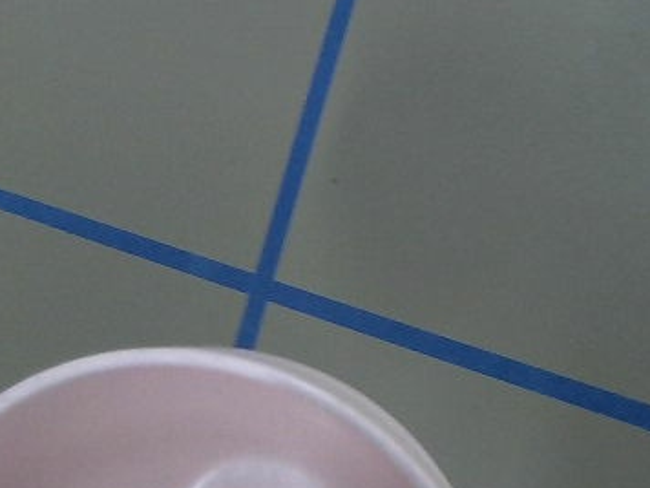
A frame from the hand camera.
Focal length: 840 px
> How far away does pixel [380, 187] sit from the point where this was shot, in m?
In camera coordinates, pixel [380, 187] has a depth of 0.379 m.
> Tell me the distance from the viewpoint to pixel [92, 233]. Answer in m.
From the viewpoint of this photo, pixel [92, 233] is 0.432 m away.
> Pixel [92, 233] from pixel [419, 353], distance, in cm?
A straight line from pixel [92, 233] to pixel [419, 353] would be 17.7 cm long.
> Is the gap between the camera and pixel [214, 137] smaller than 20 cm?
No
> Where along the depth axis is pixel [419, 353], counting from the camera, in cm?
Pixel [419, 353] sits 36.6 cm from the camera.
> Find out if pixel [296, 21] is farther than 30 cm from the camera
Yes
